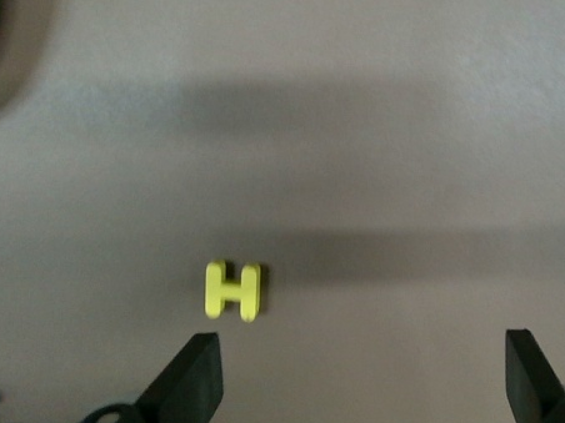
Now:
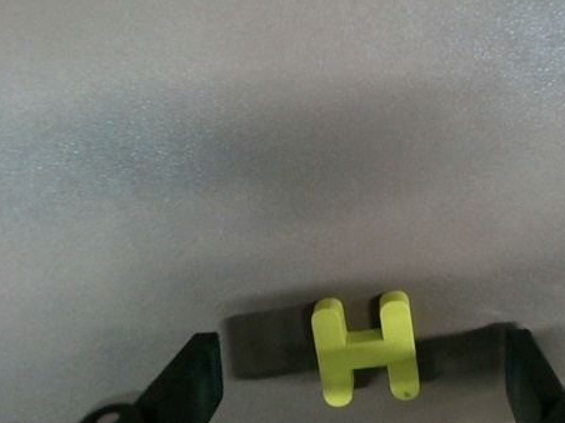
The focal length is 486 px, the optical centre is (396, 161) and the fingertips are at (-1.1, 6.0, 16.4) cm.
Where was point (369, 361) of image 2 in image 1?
[232, 296]
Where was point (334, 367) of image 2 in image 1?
[213, 296]
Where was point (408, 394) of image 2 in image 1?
[248, 318]
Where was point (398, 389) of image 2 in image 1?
[243, 314]
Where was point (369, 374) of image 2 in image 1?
[232, 304]
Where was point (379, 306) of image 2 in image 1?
[242, 269]
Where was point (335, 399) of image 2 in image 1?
[211, 314]
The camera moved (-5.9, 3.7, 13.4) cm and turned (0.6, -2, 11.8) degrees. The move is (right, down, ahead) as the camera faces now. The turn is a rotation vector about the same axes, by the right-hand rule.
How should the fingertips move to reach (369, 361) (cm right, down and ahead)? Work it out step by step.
Same point in image 1: (232, 296)
Lens distortion: small
With the camera's turn undone = (232, 296) rotated by (-0.6, 2, -11.8) degrees = (281, 329)
Shift in x = 281 - 369 = -88 px
Pixels from centre = 281 - 396 = -115 px
Depth = (focal length × move right - pixels from centre × move ahead) / shift = (486 × (-5.9) - (-115) × 13.4) / (-88) = (-2867.4 - (-1541)) / (-88) = -1326.4 / (-88) = 15.1 cm
Right of the camera = (x - centre x) × depth / focal length = (369 - 396) × 15.1 / 486 = -0.8 cm
Down from the camera = (y - centre y) × depth / focal length = (361 - 161) × 15.1 / 486 = 6.2 cm
Offset = (right, down, depth) - fingertips = (-0.8, 6.2, 15.1) - (-1.1, 6.0, 16.4) = (0.3, 0.2, -1.3) cm
Between the fingers? yes
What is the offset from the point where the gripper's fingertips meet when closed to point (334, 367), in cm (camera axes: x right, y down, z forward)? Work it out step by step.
Same point in image 1: (213, 296)
Lens distortion: small
With the camera's turn undone = (213, 296) rotated by (-0.6, 2, -11.8) degrees = (263, 333)
Shift in x = 263 - 334 = -71 px
Pixels from centre = 263 - 396 = -133 px
Depth = (focal length × move right - pixels from centre × move ahead) / shift = (486 × (-5.9) - (-133) × 13.4) / (-71) = (-2867.4 - (-1782.2)) / (-71) = -1085.2 / (-71) = 15.3 cm
Right of the camera = (x - centre x) × depth / focal length = (334 - 396) × 15.3 / 486 = -2.0 cm
Down from the camera = (y - centre y) × depth / focal length = (367 - 161) × 15.3 / 486 = 6.5 cm
Offset = (right, down, depth) - fingertips = (-2.0, 6.5, 15.3) - (-1.1, 6.0, 16.4) = (-0.9, 0.5, -1.1) cm
Between the fingers? yes
